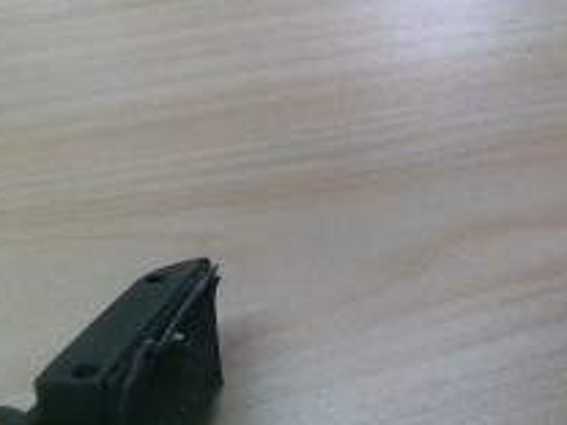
**Question:** Quick one: depth of the spot at (499, 171)? Use a full sentence.
**Answer:** The distance from the camera to the spot at (499, 171) is 4.9 in.

**Question:** Which is further into the scene, the spot at (510, 42) or the spot at (28, 278)? Use a full sentence.
**Answer:** Of the spot at (510, 42) and the spot at (28, 278), the one with the larger depth is the spot at (510, 42).

**Question:** Give me the range from the camera to the spot at (217, 163). Use a full sentence.
**Answer:** The z-distance from the camera to the spot at (217, 163) is 5.2 in.

**Question:** Checking: how far is the spot at (141, 193) from my camera right now? Use a full sentence.
**Answer:** The distance from the camera to the spot at (141, 193) comes out to 5.2 in.

**Question:** How far back from the lens is the spot at (327, 146)? Use a full sentence.
**Answer:** Along the camera's viewing axis, the spot at (327, 146) is 5.2 in out.

**Question:** Could you work out the distance between the spot at (499, 171) and the spot at (28, 278)? Use a full sentence.
**Answer:** distance from the spot at (499, 171) to the spot at (28, 278) is roughly 3.8 in

**Question:** depth from camera for the spot at (31, 316)
Use a full sentence.
**Answer:** The estimated depth of the spot at (31, 316) from the camera is 4.6 in.

